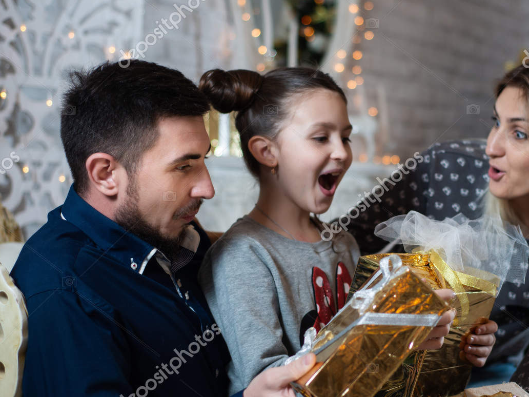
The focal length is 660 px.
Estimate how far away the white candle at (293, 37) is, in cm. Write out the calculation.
Edges: (292, 15), (292, 67)
Real size ≈ 25.7 cm
Size in the image = 67 − 15 = 52 px
Distance = focal length × real size / size in the image = 660 × 25.7 / 52 = 326.2 cm
